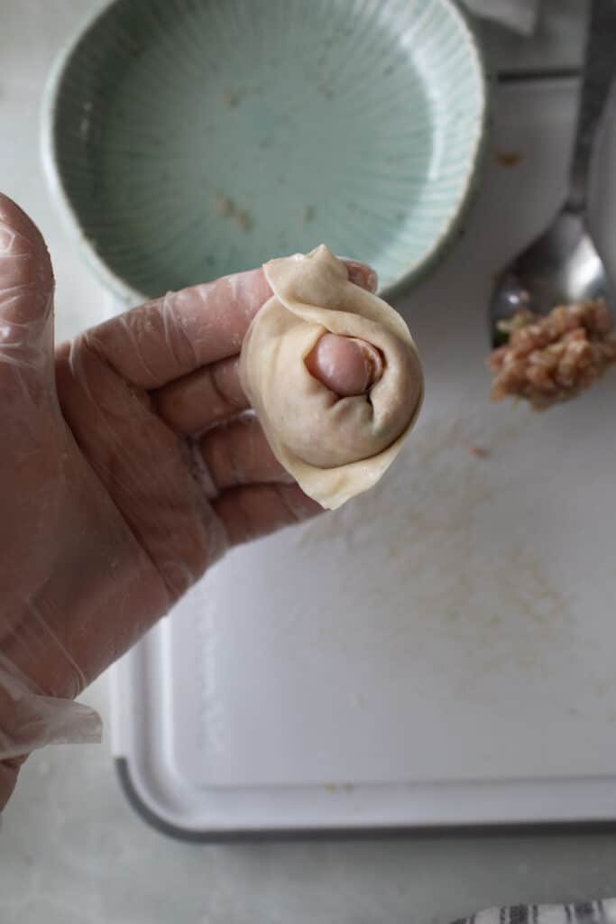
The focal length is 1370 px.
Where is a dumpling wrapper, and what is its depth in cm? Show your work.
Location: (305, 401)
Opposite edges: (301, 254), (353, 496)
Size in pixels = √((353 − 301)² + (496 − 254)²) = 248 px
Real size ≈ 6.5 cm
Depth = focal length × real size ÷ size in pixels = 1370 × 6.5 ÷ 248 = 35.9 cm
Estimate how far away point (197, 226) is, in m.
0.458
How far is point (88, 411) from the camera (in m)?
0.395
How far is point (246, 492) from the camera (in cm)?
43.0
